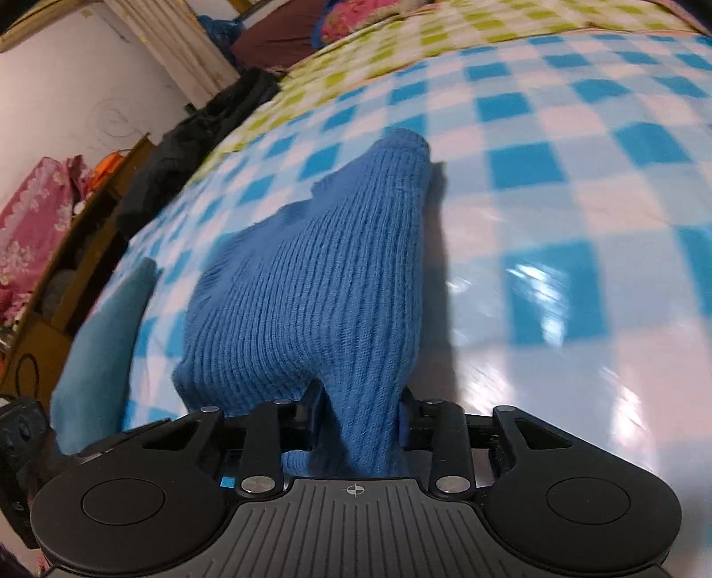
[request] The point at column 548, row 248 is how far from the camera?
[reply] 16.4 cm
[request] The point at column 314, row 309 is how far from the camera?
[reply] 13.1 cm
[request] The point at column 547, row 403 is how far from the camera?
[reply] 13.1 cm
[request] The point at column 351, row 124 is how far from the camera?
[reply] 39.2 cm
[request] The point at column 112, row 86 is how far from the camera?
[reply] 139.7 cm
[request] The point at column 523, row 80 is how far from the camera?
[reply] 27.2 cm
